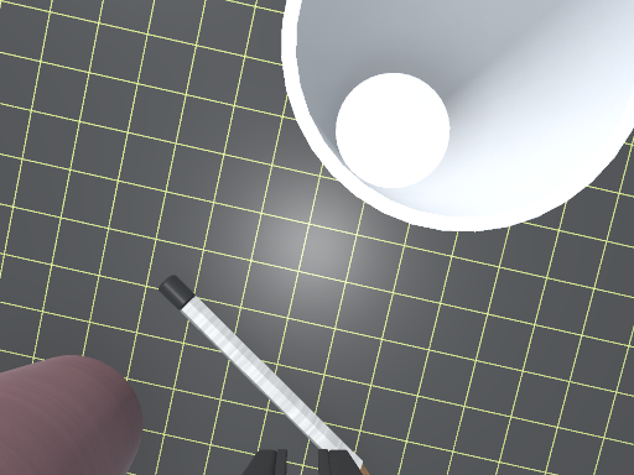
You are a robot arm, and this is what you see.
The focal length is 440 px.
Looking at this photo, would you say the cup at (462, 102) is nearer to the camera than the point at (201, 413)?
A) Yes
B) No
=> A)
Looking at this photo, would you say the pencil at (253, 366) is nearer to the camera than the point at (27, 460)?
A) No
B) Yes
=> A)
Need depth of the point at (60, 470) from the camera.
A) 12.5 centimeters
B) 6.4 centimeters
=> A)
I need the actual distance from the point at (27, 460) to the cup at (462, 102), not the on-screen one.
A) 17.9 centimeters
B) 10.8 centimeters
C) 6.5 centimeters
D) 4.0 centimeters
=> A)
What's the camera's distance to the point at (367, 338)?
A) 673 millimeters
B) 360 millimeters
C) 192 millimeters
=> C)
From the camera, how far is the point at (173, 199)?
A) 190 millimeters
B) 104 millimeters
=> A)
